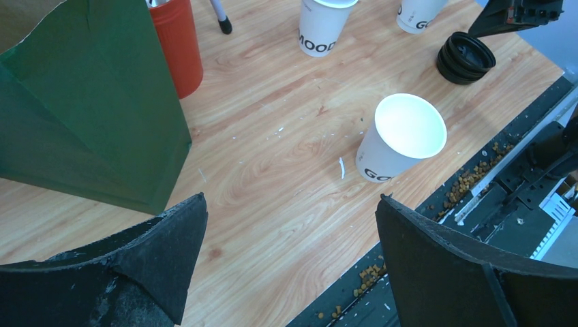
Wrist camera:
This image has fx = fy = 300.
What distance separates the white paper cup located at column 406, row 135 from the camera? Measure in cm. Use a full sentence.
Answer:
The distance from the camera to the white paper cup located at column 406, row 135 is 34.6 cm.
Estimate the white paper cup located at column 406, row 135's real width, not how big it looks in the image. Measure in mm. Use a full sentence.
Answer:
Width-wise, the white paper cup located at column 406, row 135 comes in at 113 mm.
